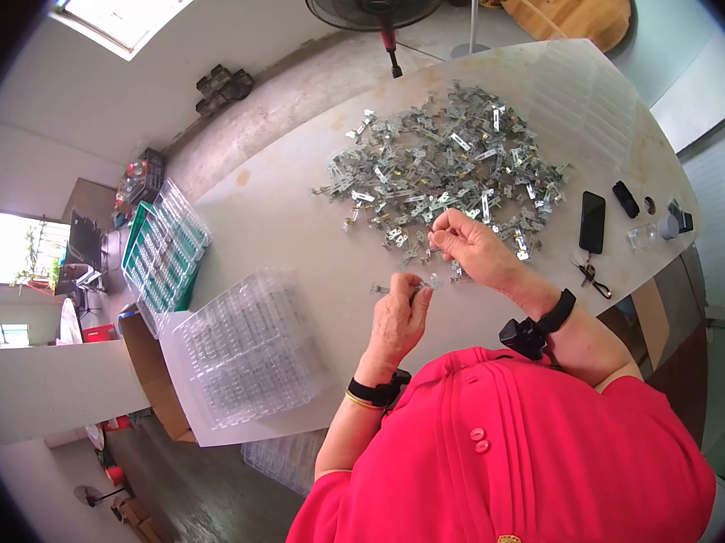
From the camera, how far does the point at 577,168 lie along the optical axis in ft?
1.82

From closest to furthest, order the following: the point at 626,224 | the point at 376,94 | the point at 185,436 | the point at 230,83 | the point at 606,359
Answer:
the point at 606,359 → the point at 626,224 → the point at 376,94 → the point at 185,436 → the point at 230,83

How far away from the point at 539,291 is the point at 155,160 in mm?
3091

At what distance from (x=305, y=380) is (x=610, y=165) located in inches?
40.10

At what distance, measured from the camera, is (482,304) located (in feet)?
2.11

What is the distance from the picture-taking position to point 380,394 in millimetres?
386

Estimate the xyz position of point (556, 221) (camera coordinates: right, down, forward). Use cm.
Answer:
(48.8, -13.1, 57.4)

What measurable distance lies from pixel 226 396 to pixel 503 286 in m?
0.77

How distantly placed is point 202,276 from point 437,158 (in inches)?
34.29

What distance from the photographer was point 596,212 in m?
0.54

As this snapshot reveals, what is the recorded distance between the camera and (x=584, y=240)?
0.56 metres

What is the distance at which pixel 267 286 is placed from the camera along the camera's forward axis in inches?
25.58

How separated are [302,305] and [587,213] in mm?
824

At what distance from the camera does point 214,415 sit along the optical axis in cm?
68.4

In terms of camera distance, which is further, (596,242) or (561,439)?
(596,242)

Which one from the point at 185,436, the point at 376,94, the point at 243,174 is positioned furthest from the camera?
the point at 185,436

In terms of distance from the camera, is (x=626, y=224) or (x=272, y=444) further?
(x=272, y=444)

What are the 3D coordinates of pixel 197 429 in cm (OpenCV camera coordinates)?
(-67.0, 61.6, 83.3)

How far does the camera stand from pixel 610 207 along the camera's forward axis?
1.749ft

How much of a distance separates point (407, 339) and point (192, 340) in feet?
2.29

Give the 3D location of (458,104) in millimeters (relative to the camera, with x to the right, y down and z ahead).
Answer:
(265, -481, 662)

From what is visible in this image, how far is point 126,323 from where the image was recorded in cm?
151.7

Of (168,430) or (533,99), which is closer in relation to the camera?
(533,99)
